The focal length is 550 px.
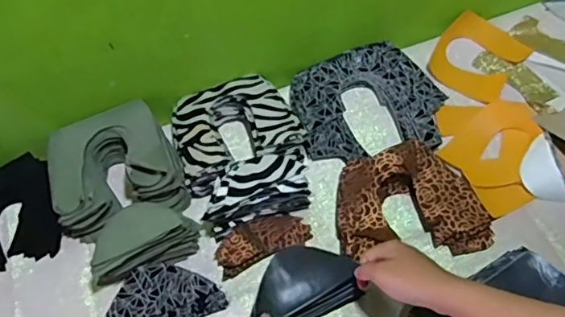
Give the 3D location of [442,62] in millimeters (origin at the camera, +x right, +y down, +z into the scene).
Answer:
(237, -143, 815)

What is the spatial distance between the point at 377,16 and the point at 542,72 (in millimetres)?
255

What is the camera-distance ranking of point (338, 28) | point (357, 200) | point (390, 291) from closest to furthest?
point (390, 291), point (357, 200), point (338, 28)

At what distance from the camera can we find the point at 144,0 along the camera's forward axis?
615 mm

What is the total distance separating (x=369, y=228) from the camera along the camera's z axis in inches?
25.94

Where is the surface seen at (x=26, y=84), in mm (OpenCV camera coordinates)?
(-304, -88, 652)

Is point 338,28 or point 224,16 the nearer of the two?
point 224,16

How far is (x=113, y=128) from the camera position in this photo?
0.730 metres

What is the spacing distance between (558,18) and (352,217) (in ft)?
1.545

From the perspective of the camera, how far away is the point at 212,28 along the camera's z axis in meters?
0.689

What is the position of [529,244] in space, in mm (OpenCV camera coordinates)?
(297, 104, 660)

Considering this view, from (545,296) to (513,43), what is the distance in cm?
39.5

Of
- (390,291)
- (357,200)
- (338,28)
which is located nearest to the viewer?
(390,291)

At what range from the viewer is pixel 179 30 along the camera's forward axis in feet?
2.199

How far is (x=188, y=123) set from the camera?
739mm

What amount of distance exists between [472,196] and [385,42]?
26.5 centimetres

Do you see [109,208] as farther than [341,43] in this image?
No

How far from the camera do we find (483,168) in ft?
2.386

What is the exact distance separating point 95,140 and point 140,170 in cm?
9.1

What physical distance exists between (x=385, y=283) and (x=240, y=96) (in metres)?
0.336

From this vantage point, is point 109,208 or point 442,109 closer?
point 109,208

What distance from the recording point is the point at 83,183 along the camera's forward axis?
0.689 meters

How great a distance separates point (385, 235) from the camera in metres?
0.647
